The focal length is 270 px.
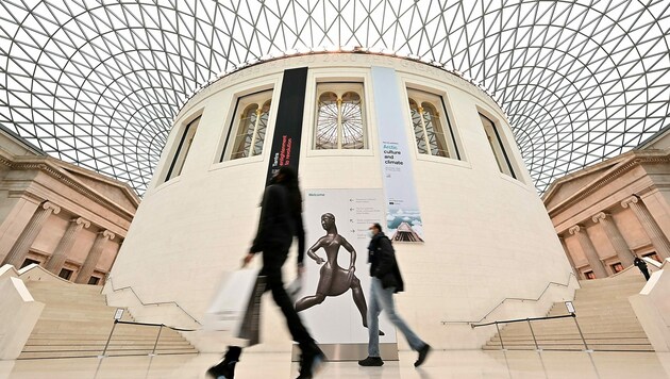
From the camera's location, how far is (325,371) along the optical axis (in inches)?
156

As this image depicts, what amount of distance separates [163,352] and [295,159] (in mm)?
7471

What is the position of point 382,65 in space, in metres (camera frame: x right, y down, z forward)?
(2.60, -6.81, 14.95)

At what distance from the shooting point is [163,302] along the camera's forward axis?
930 cm

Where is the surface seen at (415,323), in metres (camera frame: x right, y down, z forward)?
(2.46, 4.10, 8.34)

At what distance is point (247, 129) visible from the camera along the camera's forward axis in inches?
594

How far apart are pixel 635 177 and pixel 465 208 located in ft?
68.9

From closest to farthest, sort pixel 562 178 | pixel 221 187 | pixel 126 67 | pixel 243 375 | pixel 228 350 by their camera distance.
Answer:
pixel 228 350 → pixel 243 375 → pixel 221 187 → pixel 126 67 → pixel 562 178

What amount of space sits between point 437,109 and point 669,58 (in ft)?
76.4

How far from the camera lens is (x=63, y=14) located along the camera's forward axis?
20469 mm

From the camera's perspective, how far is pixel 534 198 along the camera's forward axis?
13.4 metres

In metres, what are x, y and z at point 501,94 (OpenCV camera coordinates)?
(15.34, -8.77, 25.06)

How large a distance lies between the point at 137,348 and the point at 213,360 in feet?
9.71

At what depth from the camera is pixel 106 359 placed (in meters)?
5.12

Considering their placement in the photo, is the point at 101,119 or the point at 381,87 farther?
the point at 101,119

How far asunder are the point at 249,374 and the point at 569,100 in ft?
115

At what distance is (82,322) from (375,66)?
1534 cm

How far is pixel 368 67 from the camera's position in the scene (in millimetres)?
14688

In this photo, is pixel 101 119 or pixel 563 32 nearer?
pixel 563 32

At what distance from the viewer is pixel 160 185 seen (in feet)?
44.4

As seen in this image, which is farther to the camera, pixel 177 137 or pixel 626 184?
pixel 626 184

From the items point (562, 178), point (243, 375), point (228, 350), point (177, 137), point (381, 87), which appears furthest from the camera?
point (562, 178)

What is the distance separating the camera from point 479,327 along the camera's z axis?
8.54 metres
